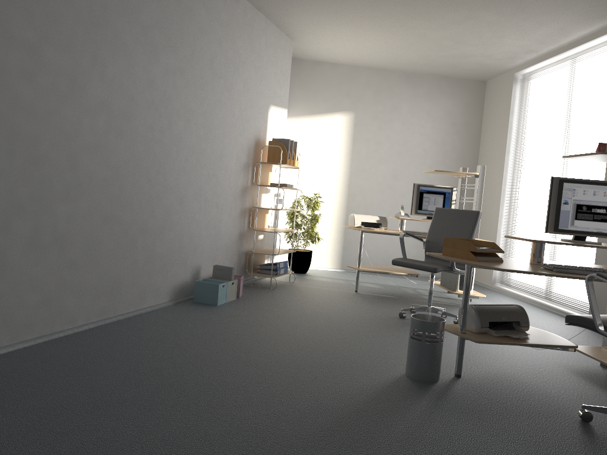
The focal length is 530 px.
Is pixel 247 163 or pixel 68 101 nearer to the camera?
pixel 68 101

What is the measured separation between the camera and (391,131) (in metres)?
7.72

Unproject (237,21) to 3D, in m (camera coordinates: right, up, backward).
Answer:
(-0.66, 2.06, -5.25)

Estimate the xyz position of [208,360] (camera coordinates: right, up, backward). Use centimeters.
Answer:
(-58, -81, -318)

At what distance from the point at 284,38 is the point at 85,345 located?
4504 millimetres

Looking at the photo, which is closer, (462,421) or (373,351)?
(462,421)

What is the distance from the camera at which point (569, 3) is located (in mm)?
4781

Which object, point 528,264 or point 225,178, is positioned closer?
point 528,264

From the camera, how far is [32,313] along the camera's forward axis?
3208 mm

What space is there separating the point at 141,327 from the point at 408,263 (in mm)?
2331

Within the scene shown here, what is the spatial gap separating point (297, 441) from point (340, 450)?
184 mm

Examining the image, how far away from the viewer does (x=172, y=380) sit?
110 inches

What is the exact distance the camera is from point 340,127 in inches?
300

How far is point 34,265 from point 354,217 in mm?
3689

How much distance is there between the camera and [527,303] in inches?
246

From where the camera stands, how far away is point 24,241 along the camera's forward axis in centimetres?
310

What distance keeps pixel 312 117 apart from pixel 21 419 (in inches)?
236

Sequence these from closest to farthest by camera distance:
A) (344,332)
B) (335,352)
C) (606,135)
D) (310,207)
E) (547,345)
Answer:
(547,345) < (335,352) < (344,332) < (606,135) < (310,207)

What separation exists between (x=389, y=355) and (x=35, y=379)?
2.17 m

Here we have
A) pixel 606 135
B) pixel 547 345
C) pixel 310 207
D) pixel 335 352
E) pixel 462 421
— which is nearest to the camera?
pixel 462 421

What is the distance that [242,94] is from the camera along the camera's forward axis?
550cm

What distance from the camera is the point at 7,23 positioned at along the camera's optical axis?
2.85 meters

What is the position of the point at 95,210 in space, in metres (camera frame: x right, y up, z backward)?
(-1.44, 0.12, -3.63)
